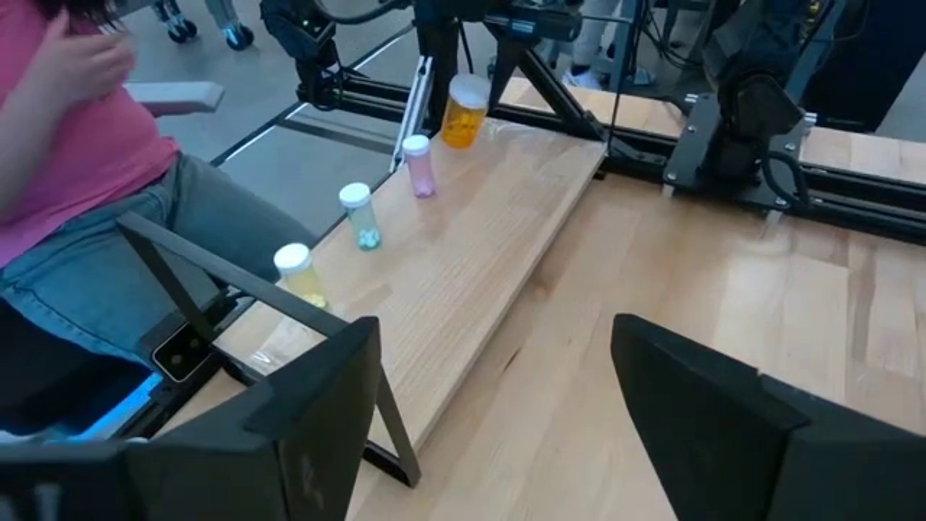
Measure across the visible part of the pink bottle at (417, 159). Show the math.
Actual size ≈ 6.7 cm
Opposite edges: (414, 135), (423, 198)
Apparent size = √((423 − 414)² + (198 − 135)²) = 64 px
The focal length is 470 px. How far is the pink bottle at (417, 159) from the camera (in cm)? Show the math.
Depth = focal length × actual size ÷ apparent size = 470 × 6.7 ÷ 64 = 49.2 cm
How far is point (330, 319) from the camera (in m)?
0.22
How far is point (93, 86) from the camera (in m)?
0.52
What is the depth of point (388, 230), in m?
0.46
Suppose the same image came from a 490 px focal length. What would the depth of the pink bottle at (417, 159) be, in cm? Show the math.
Depth = focal length × actual size ÷ apparent size = 490 × 6.7 ÷ 64 = 51.3 cm
